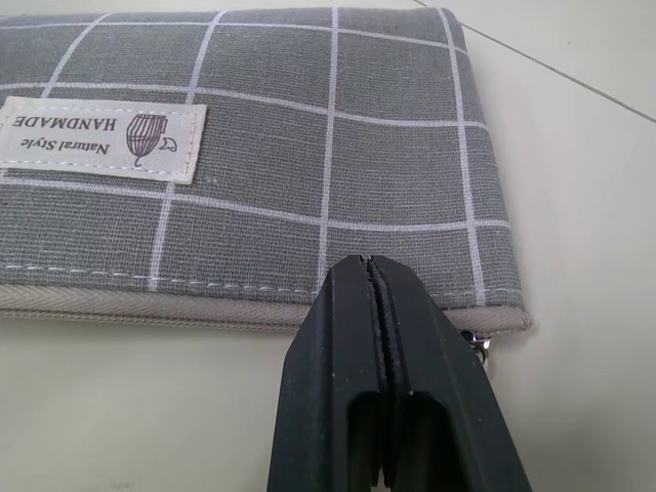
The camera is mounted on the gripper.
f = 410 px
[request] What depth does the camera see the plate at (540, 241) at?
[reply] not in view
